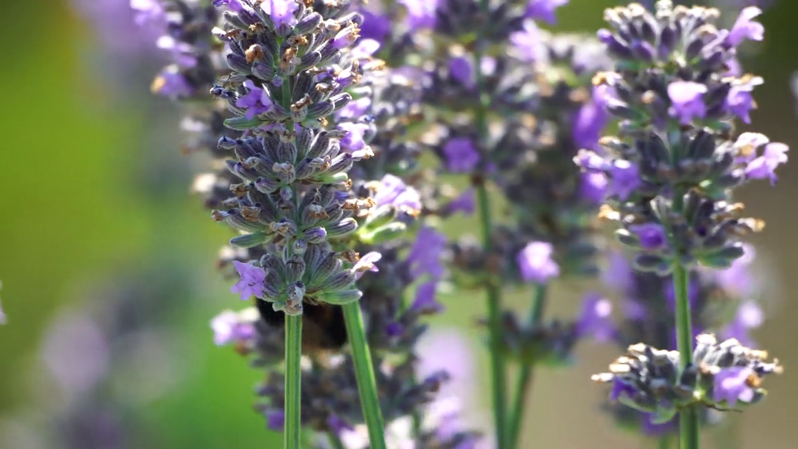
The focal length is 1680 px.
Q: Along the viewing direction, how far away is the bumblebee?
A: Roughly 22.9 centimeters
